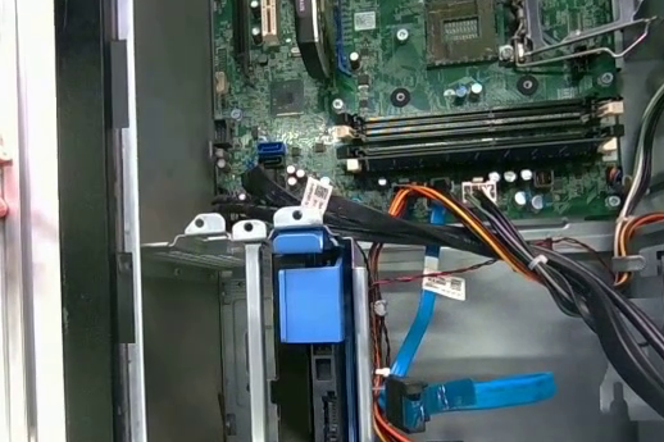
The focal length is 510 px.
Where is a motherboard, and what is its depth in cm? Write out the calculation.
Location: (365, 82)
Endpoints: (215, 96), (618, 96)
Apparent span = 618 - 215 = 403 px
Real span ≈ 24.2 cm
Depth = focal length · real span / apparent span = 510 · 24.2 / 403 = 30.6 cm
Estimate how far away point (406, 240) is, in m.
0.26
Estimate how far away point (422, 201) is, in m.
0.31
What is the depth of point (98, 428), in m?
0.17
